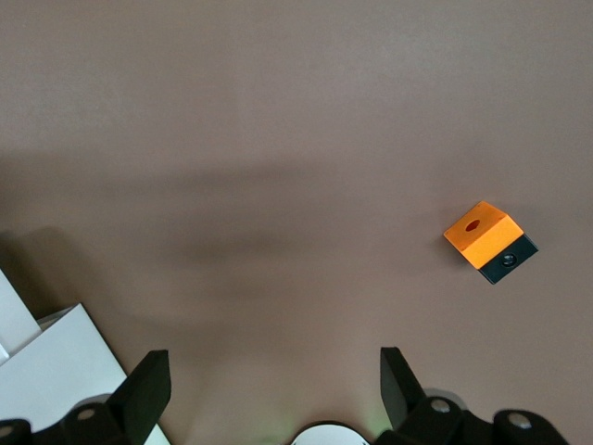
Input: Which of the spot at [529, 294] or the spot at [258, 37] is the shorter distance from the camera?
Output: spot at [258, 37]
Input: Which of the spot at [218, 390] or the spot at [455, 206] is the shorter distance from the camera?
Output: spot at [455, 206]
Input: Which of the spot at [420, 177] or the spot at [470, 353] is the shorter distance from the camera?
Output: spot at [420, 177]
Input: the depth at the spot at [527, 290]? Report lengths in inches. Round it.
Output: 21
Input: Work out how far the spot at [258, 37] is from the spot at [420, 177]. Report lengths in inches. Round it.
Output: 11
